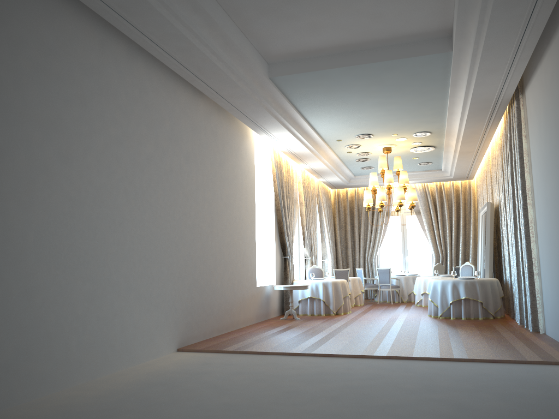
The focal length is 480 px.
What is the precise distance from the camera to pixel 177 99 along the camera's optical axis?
7588 mm

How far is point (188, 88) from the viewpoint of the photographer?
7.98m

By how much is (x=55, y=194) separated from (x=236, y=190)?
4.92 m

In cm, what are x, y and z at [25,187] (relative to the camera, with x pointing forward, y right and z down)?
(463, -243, -21)

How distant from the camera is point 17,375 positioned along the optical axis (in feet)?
14.5

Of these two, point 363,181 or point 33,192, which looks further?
point 363,181

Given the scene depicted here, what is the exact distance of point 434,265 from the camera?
16.6 metres

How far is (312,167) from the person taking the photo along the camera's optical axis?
554 inches

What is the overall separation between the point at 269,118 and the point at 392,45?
2.82 m

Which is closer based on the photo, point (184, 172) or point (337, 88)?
point (184, 172)

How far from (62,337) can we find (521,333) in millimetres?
6991

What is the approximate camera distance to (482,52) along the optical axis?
21.9 ft

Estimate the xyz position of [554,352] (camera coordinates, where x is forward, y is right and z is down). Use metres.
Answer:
(6.30, 3.58, 1.86)

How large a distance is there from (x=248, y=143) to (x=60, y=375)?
6.60m

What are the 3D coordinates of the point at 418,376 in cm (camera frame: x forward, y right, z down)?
(523, 150, 181)

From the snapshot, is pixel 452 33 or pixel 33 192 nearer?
pixel 33 192

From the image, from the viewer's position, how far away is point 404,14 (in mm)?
6600

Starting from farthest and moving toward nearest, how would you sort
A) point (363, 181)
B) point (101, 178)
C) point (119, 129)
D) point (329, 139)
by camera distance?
point (363, 181)
point (329, 139)
point (119, 129)
point (101, 178)

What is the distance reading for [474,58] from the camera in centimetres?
701

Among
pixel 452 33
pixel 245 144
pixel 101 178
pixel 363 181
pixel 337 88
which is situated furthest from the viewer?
pixel 363 181

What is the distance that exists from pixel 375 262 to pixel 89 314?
1310 centimetres

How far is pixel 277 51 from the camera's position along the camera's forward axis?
25.1 feet

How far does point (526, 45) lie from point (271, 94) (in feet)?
13.4
